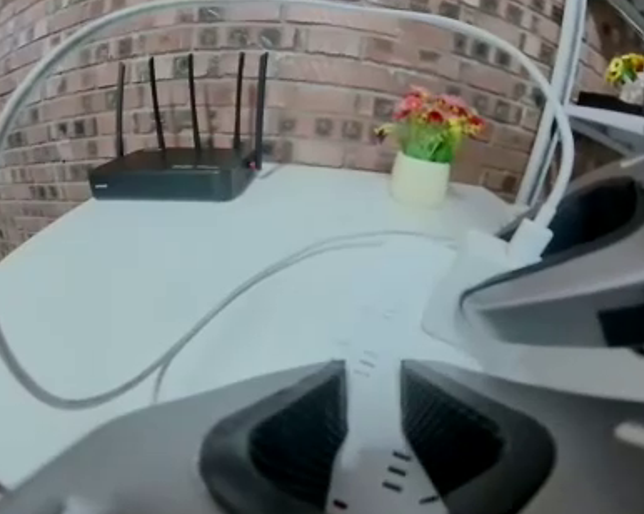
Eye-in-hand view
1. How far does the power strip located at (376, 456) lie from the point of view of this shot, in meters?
about 0.10 meters
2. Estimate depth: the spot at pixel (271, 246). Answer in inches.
about 10 inches
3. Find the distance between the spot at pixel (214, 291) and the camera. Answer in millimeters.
about 201 millimeters
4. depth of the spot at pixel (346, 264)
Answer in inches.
about 9 inches
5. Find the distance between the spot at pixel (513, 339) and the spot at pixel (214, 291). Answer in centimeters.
about 20 centimeters
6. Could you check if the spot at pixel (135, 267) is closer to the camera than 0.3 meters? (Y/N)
Y
